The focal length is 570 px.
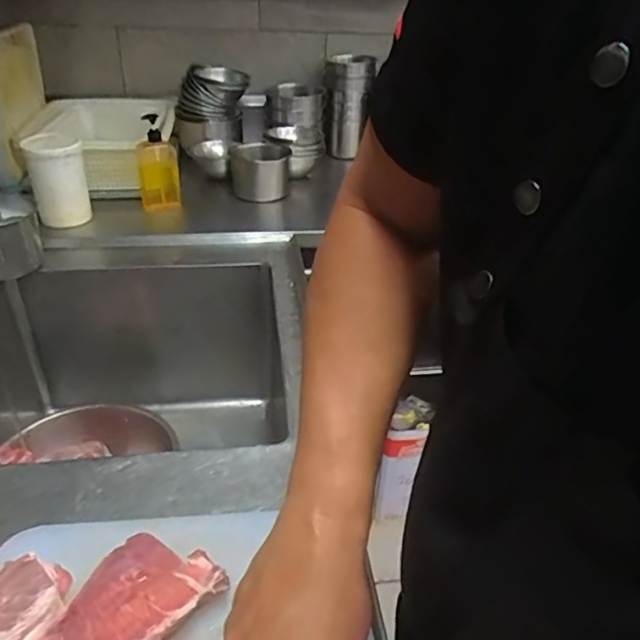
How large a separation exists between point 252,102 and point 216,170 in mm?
293

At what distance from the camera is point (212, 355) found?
126.4 cm

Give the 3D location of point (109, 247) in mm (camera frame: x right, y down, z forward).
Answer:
(-442, -152, 1188)

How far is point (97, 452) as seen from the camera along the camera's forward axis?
1023 mm

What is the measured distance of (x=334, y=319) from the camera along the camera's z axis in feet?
1.317

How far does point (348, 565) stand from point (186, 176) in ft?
4.494

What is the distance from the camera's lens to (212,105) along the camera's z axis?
5.056 feet

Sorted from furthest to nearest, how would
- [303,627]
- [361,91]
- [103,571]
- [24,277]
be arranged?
[361,91] > [24,277] > [103,571] > [303,627]

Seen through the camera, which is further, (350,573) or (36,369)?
(36,369)

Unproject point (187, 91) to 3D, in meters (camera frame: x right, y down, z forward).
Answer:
(-0.362, -0.623, 1.545)

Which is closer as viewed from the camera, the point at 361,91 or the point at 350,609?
the point at 350,609

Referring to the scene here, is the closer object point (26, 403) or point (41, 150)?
point (41, 150)

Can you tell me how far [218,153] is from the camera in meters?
1.523

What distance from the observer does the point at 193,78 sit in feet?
4.987

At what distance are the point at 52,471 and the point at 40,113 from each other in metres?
1.168

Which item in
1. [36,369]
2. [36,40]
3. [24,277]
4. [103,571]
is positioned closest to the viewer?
[103,571]

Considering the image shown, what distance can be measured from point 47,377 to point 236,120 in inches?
33.65

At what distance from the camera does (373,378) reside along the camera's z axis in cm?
38.6

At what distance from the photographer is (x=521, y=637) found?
35.0 centimetres

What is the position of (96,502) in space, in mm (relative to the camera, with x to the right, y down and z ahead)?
(-249, 204, 632)

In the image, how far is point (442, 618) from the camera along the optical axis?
1.213 feet

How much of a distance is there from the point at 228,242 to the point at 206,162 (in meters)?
0.436

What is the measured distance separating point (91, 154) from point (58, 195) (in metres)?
0.169
